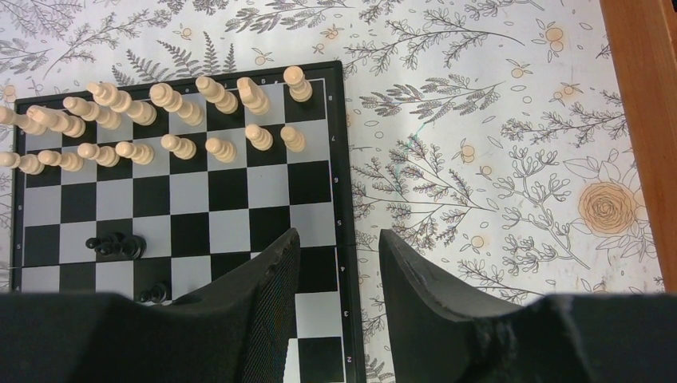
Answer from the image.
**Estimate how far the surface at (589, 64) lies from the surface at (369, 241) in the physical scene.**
~22.0 cm.

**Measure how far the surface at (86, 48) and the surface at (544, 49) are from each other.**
~39.4 cm.

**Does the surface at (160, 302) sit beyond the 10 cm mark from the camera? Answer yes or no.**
Yes.

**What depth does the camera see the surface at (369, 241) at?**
~26.7 cm.

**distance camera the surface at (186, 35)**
~30.1 cm.

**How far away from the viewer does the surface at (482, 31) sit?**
~27.6 cm.

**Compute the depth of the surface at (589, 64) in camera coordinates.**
~26.5 cm.

